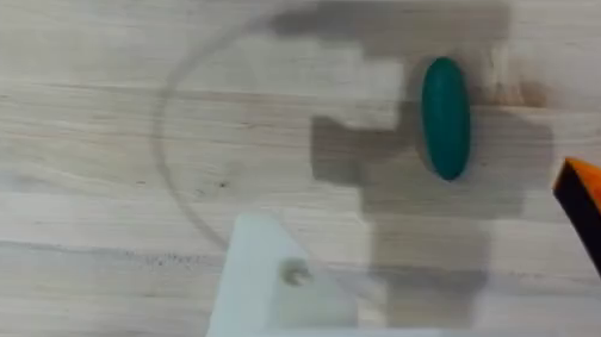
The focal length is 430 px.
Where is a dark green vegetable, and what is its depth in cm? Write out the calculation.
Location: (444, 92)
Edges: (442, 57), (449, 180)
Span in pixels = √((449 − 442)² + (180 − 57)²) = 123 px
Physical span ≈ 8.8 cm
Distance = focal length × physical span ÷ span in pixels = 430 × 8.8 ÷ 123 = 30.8 cm
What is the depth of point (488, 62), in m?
0.335
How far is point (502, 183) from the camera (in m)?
0.345
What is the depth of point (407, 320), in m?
0.363
